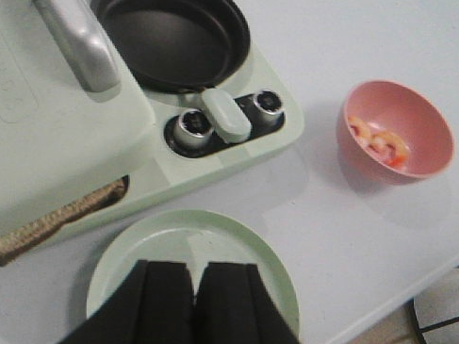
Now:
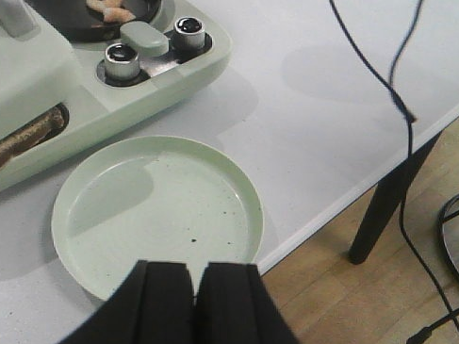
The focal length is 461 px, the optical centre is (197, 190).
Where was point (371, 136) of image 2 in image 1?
[413, 249]
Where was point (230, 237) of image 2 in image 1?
hidden
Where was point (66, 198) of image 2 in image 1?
[105, 265]
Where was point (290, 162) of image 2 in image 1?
[331, 263]
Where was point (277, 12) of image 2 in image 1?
[343, 78]
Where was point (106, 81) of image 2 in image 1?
[173, 146]
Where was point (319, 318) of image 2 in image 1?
hidden
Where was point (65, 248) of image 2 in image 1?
hidden
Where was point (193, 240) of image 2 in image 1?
hidden
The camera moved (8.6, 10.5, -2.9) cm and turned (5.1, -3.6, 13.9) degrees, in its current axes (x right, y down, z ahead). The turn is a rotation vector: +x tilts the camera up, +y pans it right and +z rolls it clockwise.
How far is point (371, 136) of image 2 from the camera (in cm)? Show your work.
Same point in image 1: (413, 249)
Lens distortion: small
Corrected for the turn = (413, 249) rotated by (-5.1, 3.6, -13.9) degrees = (465, 234)
Shift in y = 234 - 136 = 98 px
Pixels from centre = 234 - 190 = 44 px
Depth = (focal length · move down - pixels from centre · move ahead) / shift = (461 · 10.5 - 44 · (-2.9)) / 98 = (4840.5 - (-127.6)) / 98 = 4968.1 / 98 = 50.7 cm
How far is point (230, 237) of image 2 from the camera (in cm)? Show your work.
Same point in image 1: hidden, so can't triangulate
Depth ≈ 41.4 cm
